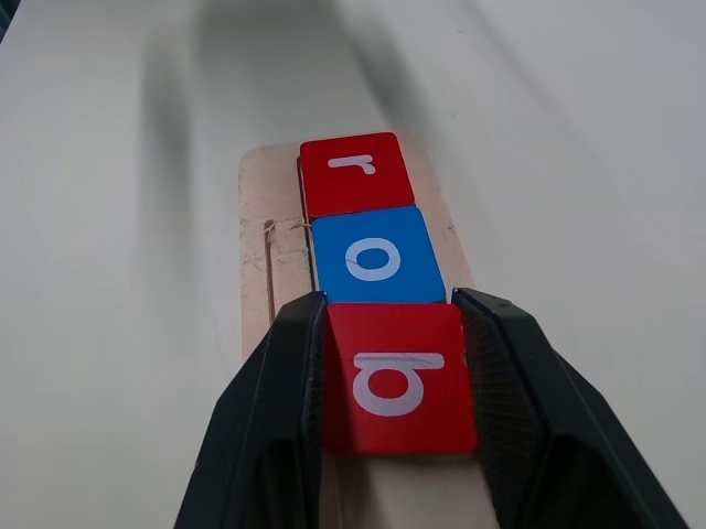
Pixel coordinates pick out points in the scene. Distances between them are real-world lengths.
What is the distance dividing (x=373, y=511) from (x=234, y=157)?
0.116 metres

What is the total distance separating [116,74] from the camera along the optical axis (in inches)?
6.92

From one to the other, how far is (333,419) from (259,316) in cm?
3.9

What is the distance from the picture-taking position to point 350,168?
0.131 meters

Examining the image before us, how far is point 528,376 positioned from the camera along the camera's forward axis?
6.6cm

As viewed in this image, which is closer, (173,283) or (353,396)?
(353,396)

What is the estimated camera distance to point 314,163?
133mm

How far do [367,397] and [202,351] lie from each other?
5.0 cm

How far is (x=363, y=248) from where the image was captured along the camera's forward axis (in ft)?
0.381

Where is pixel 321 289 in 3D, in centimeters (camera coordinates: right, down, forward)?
(-0.7, 0.6, 11.1)

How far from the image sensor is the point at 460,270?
0.120m

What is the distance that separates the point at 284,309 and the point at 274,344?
1.5 centimetres

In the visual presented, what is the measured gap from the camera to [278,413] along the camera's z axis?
62mm

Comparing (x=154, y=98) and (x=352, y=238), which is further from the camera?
(x=154, y=98)

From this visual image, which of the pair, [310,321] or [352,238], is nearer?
[310,321]

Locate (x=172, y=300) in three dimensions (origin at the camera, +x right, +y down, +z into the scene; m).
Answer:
(-0.049, 0.010, 0.121)

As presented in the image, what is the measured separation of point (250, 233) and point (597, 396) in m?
0.095

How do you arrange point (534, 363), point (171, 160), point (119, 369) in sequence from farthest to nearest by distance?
point (171, 160) → point (119, 369) → point (534, 363)

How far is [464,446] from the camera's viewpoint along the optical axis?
0.082 m

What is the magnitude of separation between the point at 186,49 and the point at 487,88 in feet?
0.412

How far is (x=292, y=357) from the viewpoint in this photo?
0.236ft

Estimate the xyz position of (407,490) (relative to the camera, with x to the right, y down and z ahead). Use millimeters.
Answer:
(12, 48, 92)

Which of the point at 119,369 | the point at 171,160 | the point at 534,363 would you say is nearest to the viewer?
the point at 534,363
